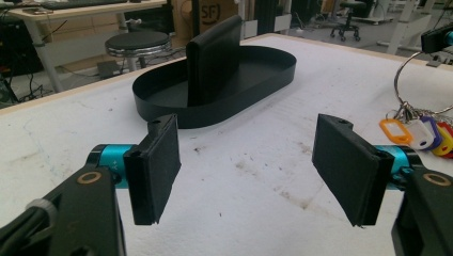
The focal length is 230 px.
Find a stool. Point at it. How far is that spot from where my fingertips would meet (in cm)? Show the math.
Where the fingertips would meet: pixel (246, 143), depth ≈ 11.4 cm
Stool: pixel (136, 45), depth ≈ 104.7 cm
Forward = object depth - fingertip depth = 104.7 - 11.4 = 93.3 cm
Right of the fingertips ≈ -41.9 cm
Down from the fingertips ≈ -38.3 cm
Distance = √(forward² + right² + down²) = √(93.3² + (-41.9)² + (-38.3)²) = 109.2 cm
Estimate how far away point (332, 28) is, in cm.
346.2
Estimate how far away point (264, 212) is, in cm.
18.4
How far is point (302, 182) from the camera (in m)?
0.209
